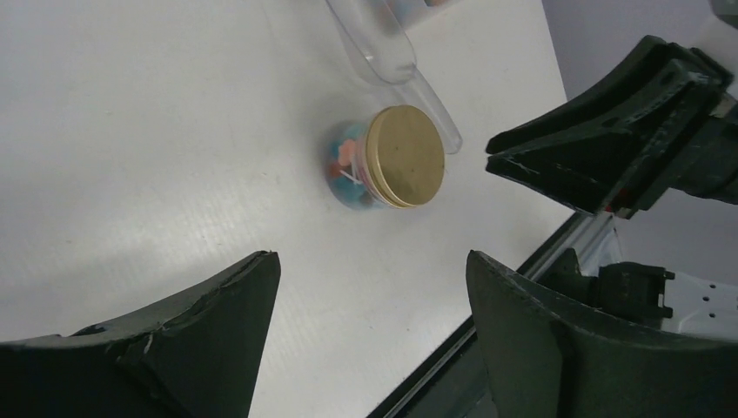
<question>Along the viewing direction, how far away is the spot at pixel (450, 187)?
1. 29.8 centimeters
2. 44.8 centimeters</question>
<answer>2.</answer>
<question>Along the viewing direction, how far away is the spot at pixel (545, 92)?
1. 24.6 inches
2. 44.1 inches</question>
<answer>1.</answer>
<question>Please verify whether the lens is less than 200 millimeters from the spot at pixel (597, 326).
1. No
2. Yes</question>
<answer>2.</answer>
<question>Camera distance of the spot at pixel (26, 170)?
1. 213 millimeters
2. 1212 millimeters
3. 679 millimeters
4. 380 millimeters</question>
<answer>1.</answer>
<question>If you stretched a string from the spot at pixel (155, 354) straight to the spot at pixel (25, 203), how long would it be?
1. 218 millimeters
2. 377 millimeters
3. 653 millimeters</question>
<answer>1.</answer>
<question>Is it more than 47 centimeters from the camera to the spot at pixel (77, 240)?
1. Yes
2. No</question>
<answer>2.</answer>
